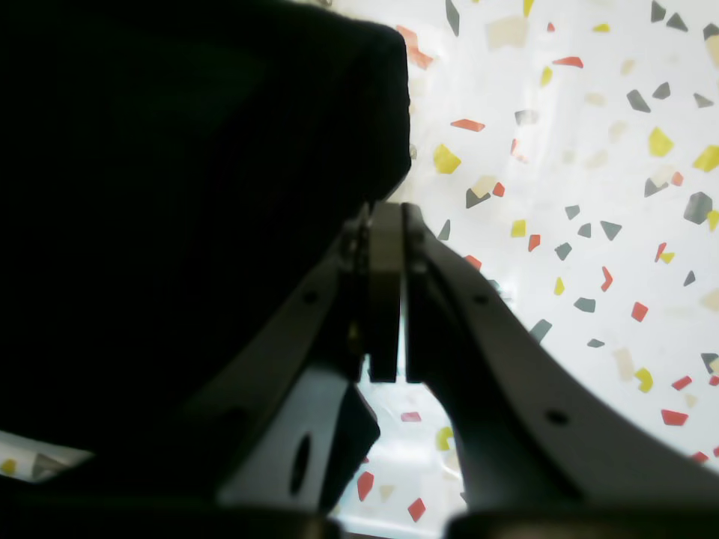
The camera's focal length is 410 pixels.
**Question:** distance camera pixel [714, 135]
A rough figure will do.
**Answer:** 17 centimetres

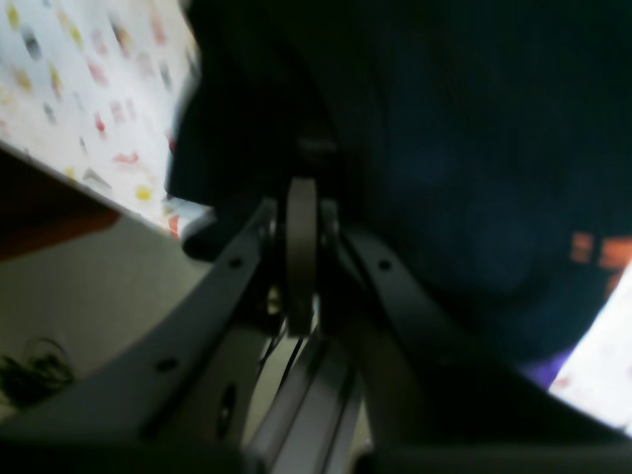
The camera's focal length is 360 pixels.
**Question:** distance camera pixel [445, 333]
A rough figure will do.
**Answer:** 6 centimetres

